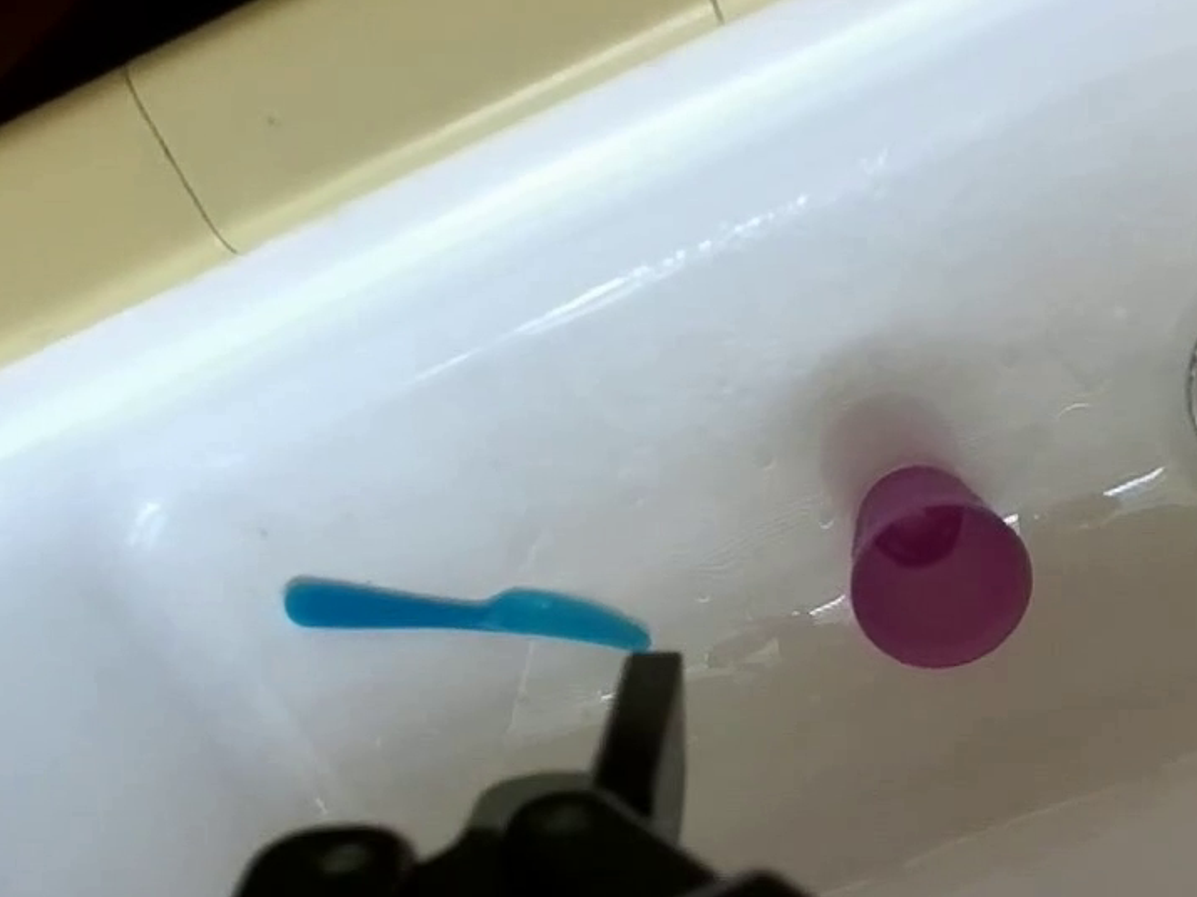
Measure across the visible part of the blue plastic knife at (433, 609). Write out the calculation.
Physical size ≈ 17.3 cm
Endpoints: (283, 597), (645, 627)
Size in the image = √((645 − 283)² + (627 − 597)²) = 363 px
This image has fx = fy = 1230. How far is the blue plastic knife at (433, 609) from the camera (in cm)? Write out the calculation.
Depth = focal length × physical size / size in the image = 1230 × 17.3 / 363 = 58.6 cm
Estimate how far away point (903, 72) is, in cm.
50.6
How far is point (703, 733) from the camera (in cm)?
63.4
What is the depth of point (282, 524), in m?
0.574
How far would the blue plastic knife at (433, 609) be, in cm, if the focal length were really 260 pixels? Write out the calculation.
Depth = focal length × physical size / size in the image = 260 × 17.3 / 363 = 12.4 cm
